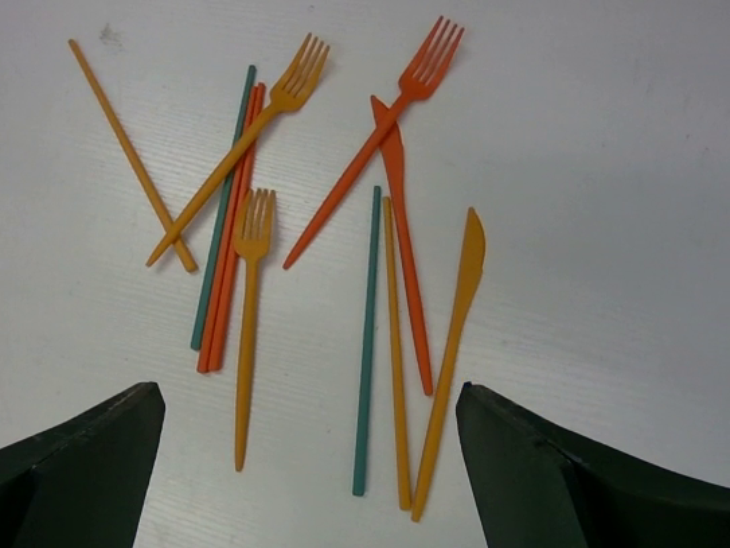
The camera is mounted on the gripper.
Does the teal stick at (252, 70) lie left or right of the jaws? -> left
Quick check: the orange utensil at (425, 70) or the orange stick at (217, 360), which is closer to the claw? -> the orange stick
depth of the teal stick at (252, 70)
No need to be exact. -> 34 centimeters
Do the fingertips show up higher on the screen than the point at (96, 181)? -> no
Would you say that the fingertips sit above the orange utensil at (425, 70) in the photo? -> no
